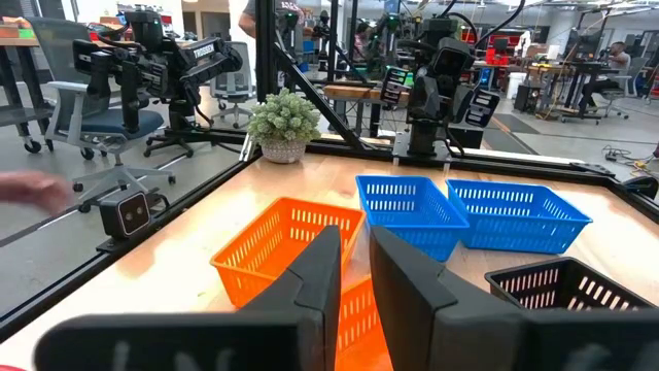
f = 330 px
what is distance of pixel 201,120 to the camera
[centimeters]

I'd estimate 85.9 cm.

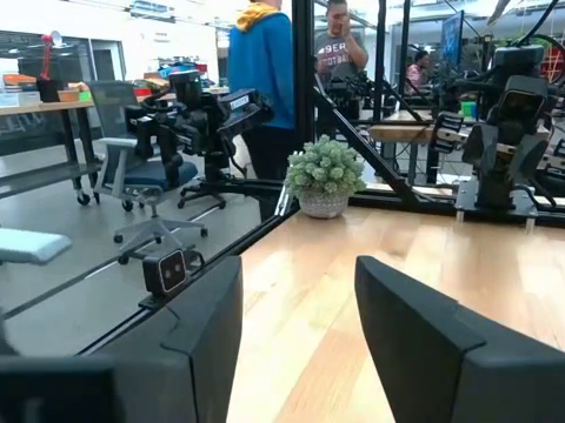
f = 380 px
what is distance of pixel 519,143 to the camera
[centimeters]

I'd estimate 56.2 cm.

